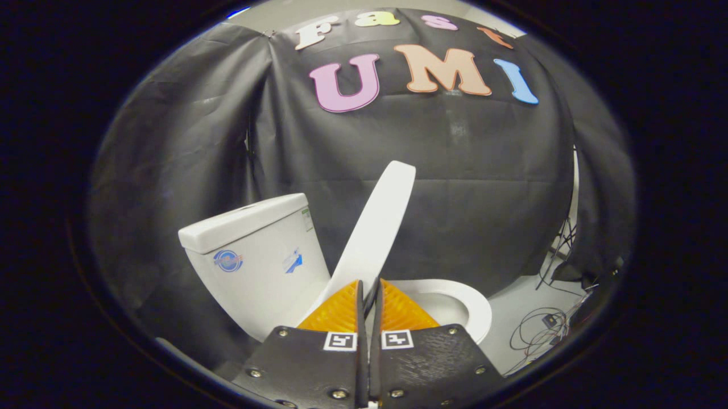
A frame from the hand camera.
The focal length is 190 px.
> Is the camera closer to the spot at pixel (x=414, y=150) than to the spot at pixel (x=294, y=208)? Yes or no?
No
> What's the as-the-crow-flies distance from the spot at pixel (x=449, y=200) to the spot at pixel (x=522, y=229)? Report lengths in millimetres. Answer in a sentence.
The direct distance between the spot at pixel (x=449, y=200) and the spot at pixel (x=522, y=229) works out to 389 millimeters.
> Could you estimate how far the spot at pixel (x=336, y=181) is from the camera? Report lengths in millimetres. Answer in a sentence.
From the lens, the spot at pixel (x=336, y=181) is about 754 millimeters away.
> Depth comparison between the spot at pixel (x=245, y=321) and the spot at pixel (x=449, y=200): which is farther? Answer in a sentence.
Between the spot at pixel (x=449, y=200) and the spot at pixel (x=245, y=321), the one that lies farther from the camera is the spot at pixel (x=449, y=200).
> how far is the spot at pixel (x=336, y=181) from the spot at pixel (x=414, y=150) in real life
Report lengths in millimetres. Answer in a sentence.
The Euclidean distance from the spot at pixel (x=414, y=150) to the spot at pixel (x=336, y=181) measures 344 millimeters.
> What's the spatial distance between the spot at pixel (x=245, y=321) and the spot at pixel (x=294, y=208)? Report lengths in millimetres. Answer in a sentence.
From the spot at pixel (x=245, y=321) to the spot at pixel (x=294, y=208) it is 330 millimeters.
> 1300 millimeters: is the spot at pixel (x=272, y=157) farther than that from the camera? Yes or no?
No
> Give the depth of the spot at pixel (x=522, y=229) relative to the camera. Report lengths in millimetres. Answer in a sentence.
In camera coordinates, the spot at pixel (x=522, y=229) has a depth of 603 millimeters.
